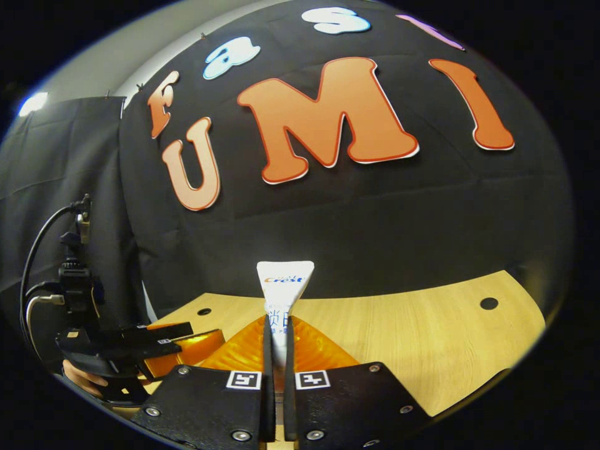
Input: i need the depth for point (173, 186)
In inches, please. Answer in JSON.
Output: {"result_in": 23.2}
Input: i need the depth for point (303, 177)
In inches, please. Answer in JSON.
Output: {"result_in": 16.6}
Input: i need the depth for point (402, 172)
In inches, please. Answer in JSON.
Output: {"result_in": 13.5}
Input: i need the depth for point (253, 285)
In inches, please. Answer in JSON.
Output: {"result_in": 22.8}
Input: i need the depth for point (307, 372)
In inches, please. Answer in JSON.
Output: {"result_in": 2.5}
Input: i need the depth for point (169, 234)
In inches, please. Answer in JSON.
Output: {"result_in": 25.1}
